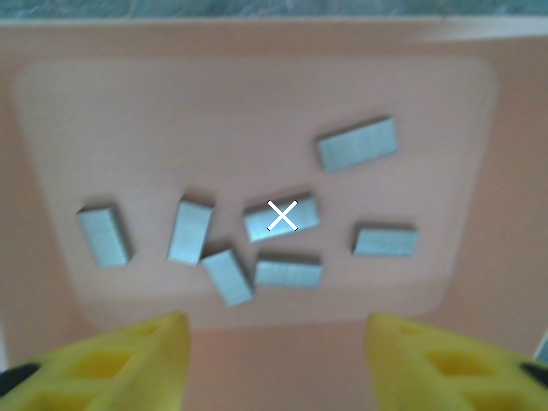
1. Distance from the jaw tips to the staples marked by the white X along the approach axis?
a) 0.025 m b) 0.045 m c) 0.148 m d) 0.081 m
b
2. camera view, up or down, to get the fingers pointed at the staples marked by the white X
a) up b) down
a
